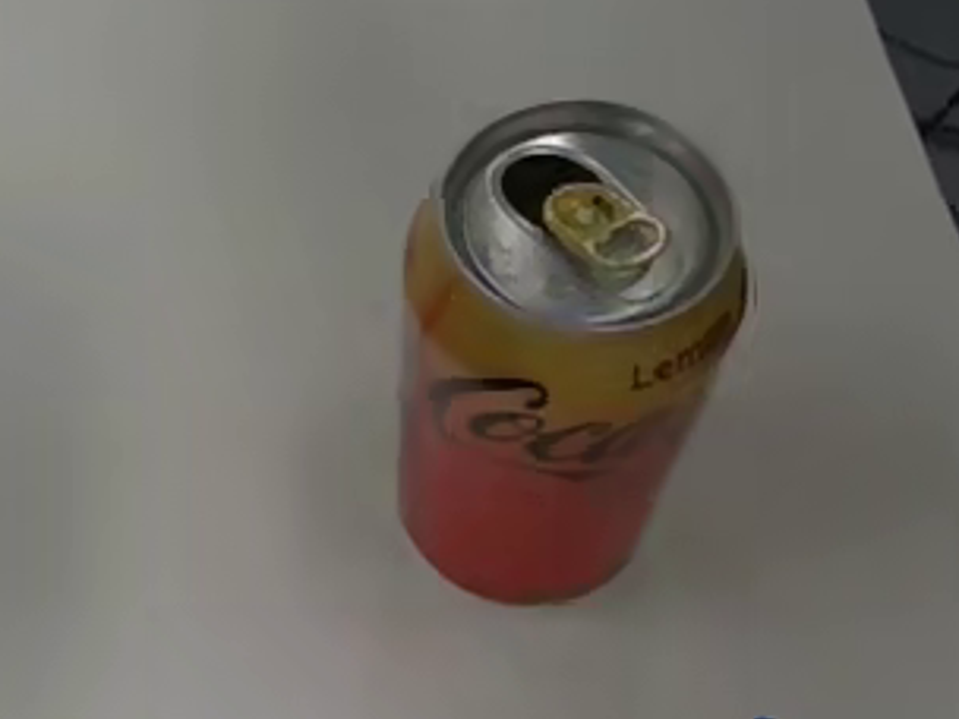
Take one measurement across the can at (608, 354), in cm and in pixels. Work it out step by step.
Actual size ≈ 6.1 cm
Endpoints: (405, 348), (723, 358)
Size in the image = √((723 - 405)² + (358 - 348)²) = 318 px
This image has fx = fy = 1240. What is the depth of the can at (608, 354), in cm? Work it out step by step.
Depth = focal length · actual size / size in the image = 1240 · 6.1 / 318 = 23.8 cm
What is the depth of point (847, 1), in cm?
41.7
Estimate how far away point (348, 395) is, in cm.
35.2
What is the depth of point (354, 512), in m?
0.33
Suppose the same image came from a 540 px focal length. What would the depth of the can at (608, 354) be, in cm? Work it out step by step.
Depth = focal length · actual size / size in the image = 540 · 6.1 / 318 = 10.4 cm
